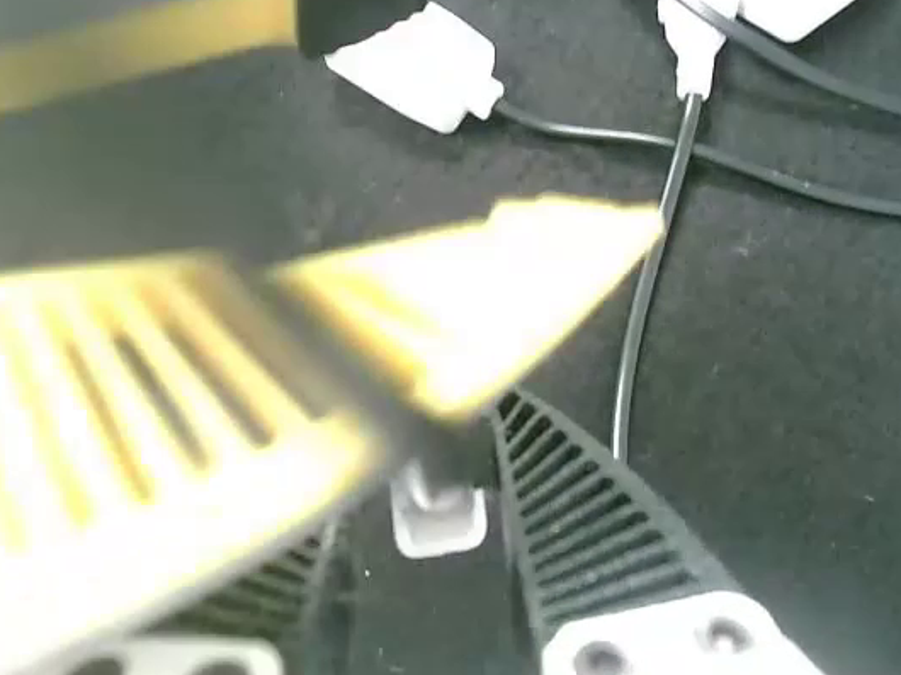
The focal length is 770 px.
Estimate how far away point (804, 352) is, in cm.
21.8
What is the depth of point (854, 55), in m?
0.243
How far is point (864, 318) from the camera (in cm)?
21.9
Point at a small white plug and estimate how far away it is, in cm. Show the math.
Position in the image: (429, 67)
Edges: (394, 107), (453, 14)
Size in the image = √((453 − 394)² + (107 − 14)²) = 110 px
Real size ≈ 3.3 cm
Distance = focal length × real size / size in the image = 770 × 3.3 / 110 = 23.1 cm
